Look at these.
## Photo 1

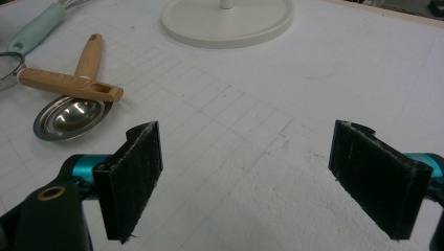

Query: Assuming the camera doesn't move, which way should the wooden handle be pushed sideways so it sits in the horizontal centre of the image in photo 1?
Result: right
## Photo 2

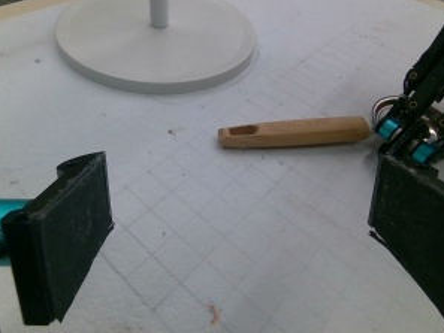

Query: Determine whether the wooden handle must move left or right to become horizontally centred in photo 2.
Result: left
